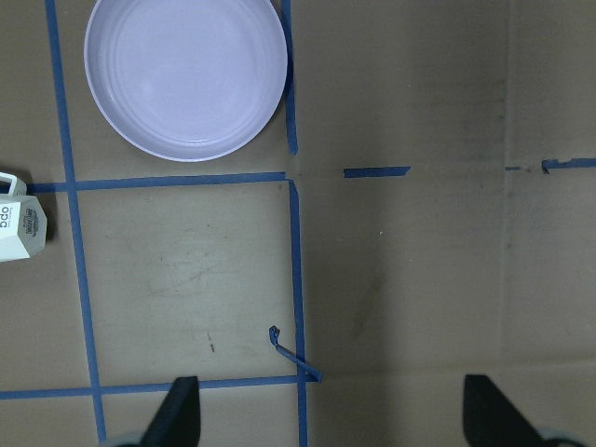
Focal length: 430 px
Depth reading at the spot at x=67, y=139, in meters?
Answer: Close to 0.456 m.
The spot at x=119, y=161 is how far from the camera, in meters?
Answer: Approximately 0.462 m.
How far into the scene is the spot at x=138, y=304, counting from the camera, in meters?
Answer: The spot at x=138, y=304 sits about 0.489 m away.
please estimate depth for the spot at x=156, y=132
In meters, please.
Answer: The spot at x=156, y=132 sits about 0.452 m away.
How far does the spot at x=429, y=205 lie from the point of view of this shot, in meters?
Answer: 0.484 m from the camera.
Tell me the distance from the camera to the spot at x=52, y=49. In meters, please.
Answer: I'd say 0.441 m.
